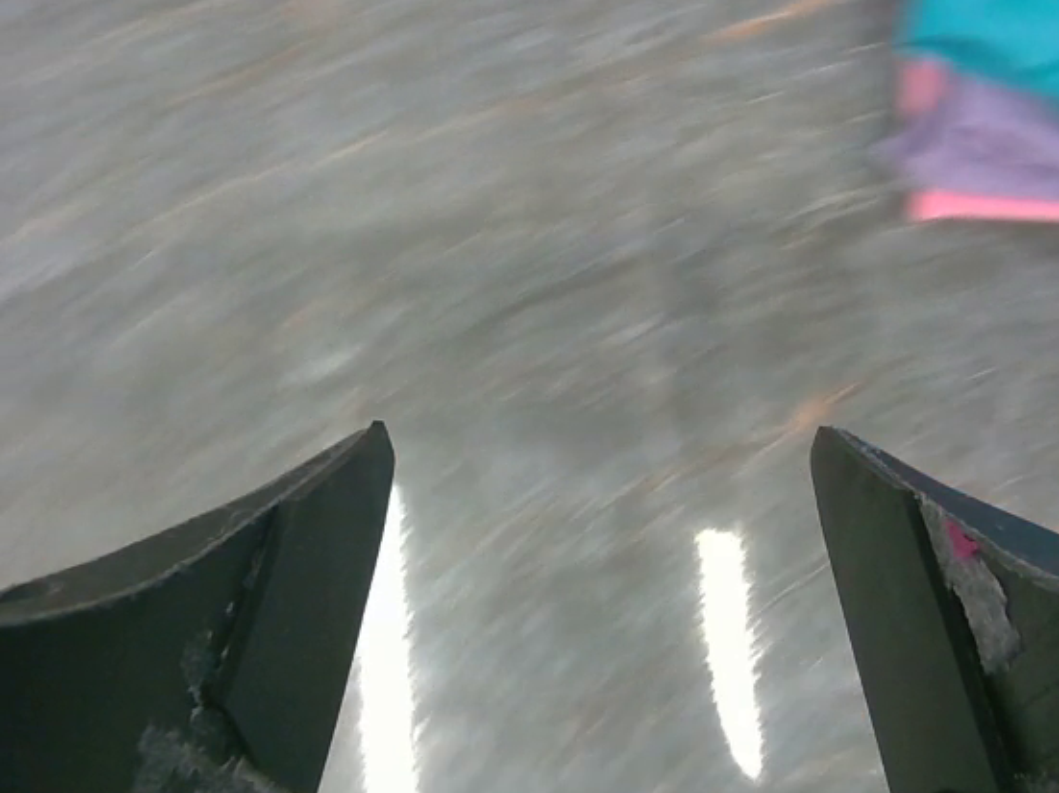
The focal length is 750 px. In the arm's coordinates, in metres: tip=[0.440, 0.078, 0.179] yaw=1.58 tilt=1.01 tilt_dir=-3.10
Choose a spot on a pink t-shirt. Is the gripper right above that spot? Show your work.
Pink t-shirt: at (1038, 208)
Where the gripper would land: (623, 449)
Error right in the image: about 0.167 m
Error up in the image: about 0.094 m
Image right, in the arm's axes = (cos(yaw), sin(yaw)) = (cos(1.58), sin(1.58)) = (-0.009, 1.000)
Image up, in the arm's axes = (-sin(yaw), cos(yaw)) = (-1.000, -0.009)
Move = error right * image right + error up * image up = 0.167 * (-0.009, 1.000) + 0.094 * (-1.000, -0.009) = (-0.096, 0.166) m
Goal = tip + move = (0.440, 0.078) + (-0.096, 0.166) = (0.344, 0.244) m
Distance to move = sqrt((-0.096)^2 + 0.166^2) = 0.192 m
Lined up (within 0.02 m)? 0.192 >= 0.02, so no
